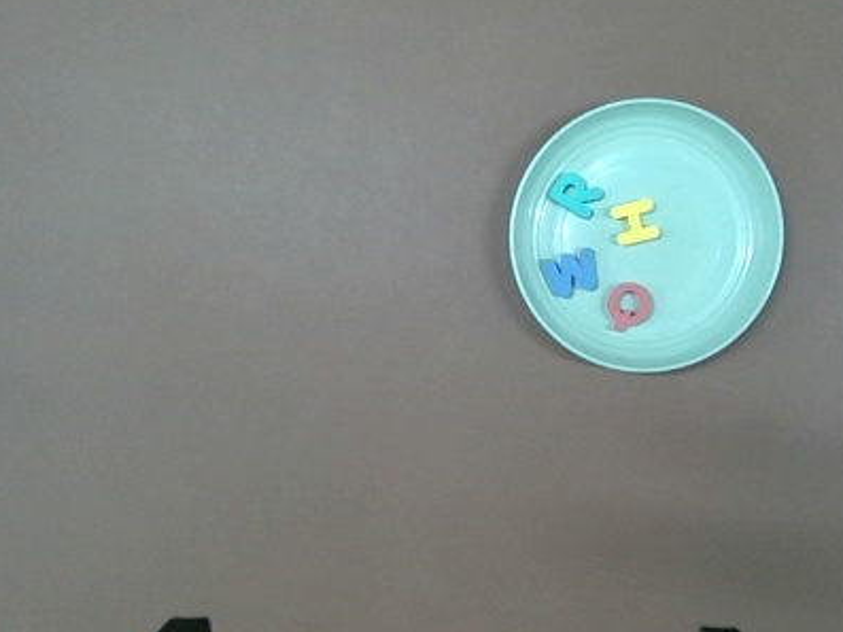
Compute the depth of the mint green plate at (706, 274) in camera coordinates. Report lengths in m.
Close to 0.62 meters.

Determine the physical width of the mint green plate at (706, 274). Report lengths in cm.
20 centimeters or so.

